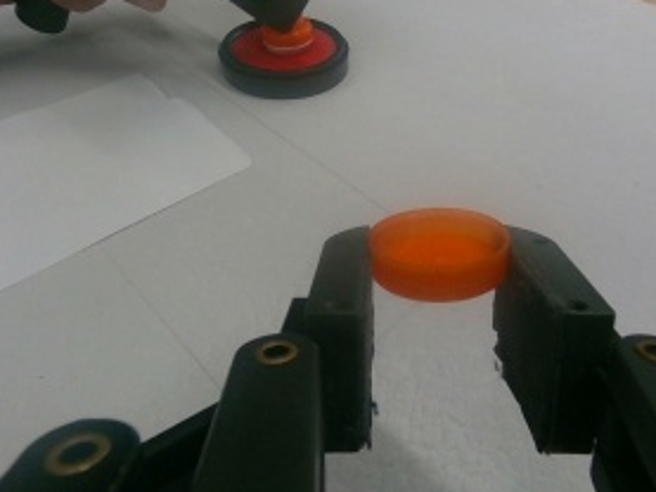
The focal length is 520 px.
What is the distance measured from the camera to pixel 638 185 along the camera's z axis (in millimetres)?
214

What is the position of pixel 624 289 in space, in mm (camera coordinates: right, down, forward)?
(108, 16, 177)

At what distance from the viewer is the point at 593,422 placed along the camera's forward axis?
2.84 inches

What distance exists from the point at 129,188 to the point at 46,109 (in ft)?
0.254

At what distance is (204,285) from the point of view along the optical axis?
0.187 m

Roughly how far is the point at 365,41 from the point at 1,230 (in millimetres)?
210

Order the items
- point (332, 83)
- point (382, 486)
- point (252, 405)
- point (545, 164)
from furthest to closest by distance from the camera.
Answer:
point (332, 83) → point (545, 164) → point (382, 486) → point (252, 405)

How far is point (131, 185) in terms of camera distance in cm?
22.3

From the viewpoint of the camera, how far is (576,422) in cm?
7.3

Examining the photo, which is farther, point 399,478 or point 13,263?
point 13,263

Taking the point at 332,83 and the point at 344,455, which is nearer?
the point at 344,455

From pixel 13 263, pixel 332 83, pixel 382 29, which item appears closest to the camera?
pixel 13 263

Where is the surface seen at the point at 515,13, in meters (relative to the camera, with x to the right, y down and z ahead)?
(0.126, -0.158, 0.332)

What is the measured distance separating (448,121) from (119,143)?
0.505 feet

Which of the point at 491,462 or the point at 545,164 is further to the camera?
the point at 545,164

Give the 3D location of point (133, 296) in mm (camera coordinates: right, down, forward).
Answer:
(-66, 17, 185)

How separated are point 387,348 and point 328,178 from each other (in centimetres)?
8.7

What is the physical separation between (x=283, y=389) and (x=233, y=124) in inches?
8.09

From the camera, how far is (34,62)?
0.293 meters

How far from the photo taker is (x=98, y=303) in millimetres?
183

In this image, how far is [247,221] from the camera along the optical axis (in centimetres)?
20.7

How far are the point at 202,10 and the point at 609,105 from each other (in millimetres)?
253

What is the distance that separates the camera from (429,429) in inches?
5.81
